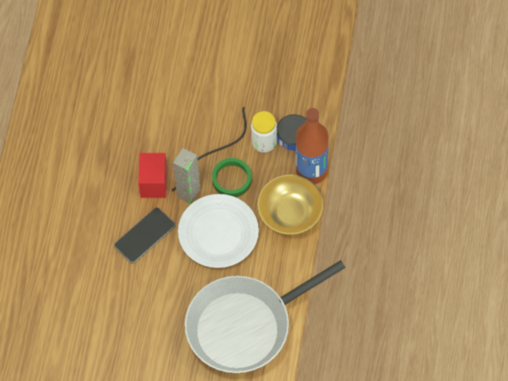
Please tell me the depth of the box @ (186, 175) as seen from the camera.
5.02 metres.
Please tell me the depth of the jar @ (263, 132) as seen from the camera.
5.11 metres.
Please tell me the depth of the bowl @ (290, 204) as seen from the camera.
5.15 metres.
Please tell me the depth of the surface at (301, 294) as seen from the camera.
5.01 metres.
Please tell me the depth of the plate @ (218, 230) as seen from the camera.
5.12 metres.
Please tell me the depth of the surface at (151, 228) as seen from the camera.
5.12 metres.
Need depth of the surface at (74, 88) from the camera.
5.30 metres.
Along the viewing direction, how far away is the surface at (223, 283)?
5.03 metres.
